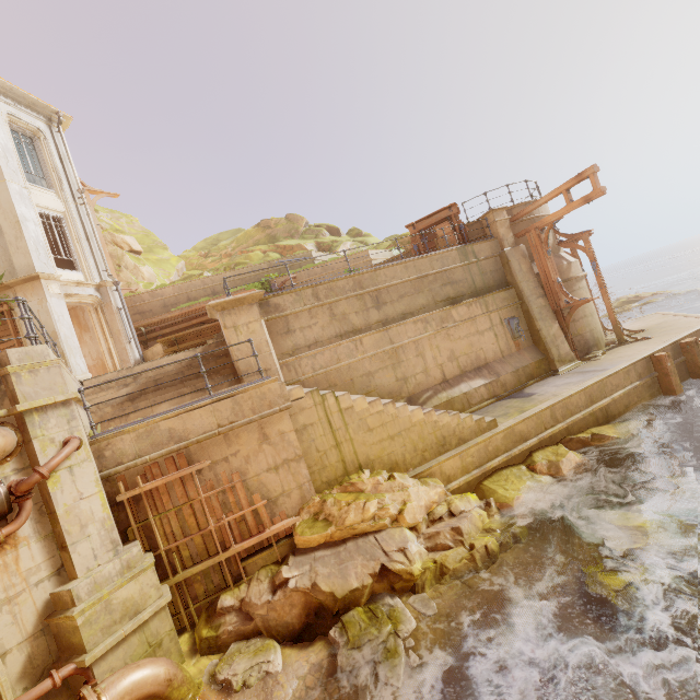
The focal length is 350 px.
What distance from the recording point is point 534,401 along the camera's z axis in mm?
11133

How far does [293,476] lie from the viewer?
7.89 metres

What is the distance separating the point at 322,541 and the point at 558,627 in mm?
4360

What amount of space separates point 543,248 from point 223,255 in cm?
2476

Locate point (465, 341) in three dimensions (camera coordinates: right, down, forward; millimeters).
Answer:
(4309, -306, 13070)

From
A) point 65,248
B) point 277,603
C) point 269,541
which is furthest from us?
point 65,248

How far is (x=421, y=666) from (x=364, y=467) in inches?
147

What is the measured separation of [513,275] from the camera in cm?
1398

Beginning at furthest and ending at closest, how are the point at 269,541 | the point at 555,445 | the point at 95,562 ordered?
the point at 555,445
the point at 269,541
the point at 95,562

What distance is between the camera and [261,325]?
33.7 ft

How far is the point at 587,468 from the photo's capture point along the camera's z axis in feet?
31.8

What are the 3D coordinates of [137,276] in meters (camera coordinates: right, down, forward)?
(-13.15, -4.56, 21.64)

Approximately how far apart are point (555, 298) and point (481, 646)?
40.9 feet

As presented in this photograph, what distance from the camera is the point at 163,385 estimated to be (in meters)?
10.2

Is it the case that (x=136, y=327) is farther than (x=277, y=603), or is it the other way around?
(x=136, y=327)

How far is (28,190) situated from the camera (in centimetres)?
1437

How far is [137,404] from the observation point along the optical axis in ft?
30.9

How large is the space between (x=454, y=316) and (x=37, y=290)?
15733 millimetres

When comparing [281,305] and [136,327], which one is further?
[136,327]

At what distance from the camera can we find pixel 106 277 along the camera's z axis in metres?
16.2

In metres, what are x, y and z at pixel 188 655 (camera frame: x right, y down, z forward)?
(-2.93, 5.55, 6.36)

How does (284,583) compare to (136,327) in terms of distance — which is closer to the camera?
(284,583)

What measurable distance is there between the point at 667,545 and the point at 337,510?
613 cm
